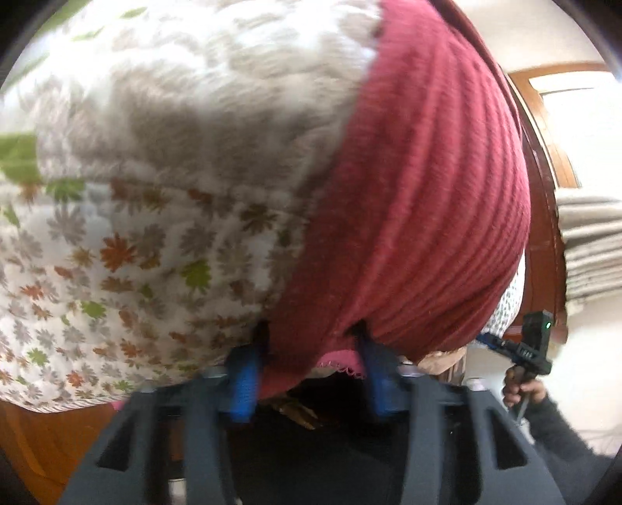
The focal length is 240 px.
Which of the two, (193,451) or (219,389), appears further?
(219,389)

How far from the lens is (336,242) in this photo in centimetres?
8.1

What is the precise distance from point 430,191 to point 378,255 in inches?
1.07

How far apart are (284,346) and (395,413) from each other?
0.056 meters

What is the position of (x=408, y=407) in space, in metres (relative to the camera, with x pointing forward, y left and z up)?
(0.057, -0.029, -0.042)

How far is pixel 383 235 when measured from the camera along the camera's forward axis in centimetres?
7.1

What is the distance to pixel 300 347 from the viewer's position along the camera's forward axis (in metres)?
0.096

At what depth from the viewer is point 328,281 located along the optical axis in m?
0.085

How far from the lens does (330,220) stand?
8.2 cm

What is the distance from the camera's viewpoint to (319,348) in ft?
0.310

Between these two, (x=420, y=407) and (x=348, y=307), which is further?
(x=348, y=307)

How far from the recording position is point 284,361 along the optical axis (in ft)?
0.332

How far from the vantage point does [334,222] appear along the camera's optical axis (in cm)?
8.1

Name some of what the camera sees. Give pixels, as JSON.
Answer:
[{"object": "maroon garment", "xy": [420, 217]}]

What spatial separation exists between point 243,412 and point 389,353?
56 millimetres

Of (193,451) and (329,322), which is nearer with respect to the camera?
(193,451)

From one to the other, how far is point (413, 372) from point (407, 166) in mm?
67

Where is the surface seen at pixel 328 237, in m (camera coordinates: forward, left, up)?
(0.084, -0.006, 0.009)
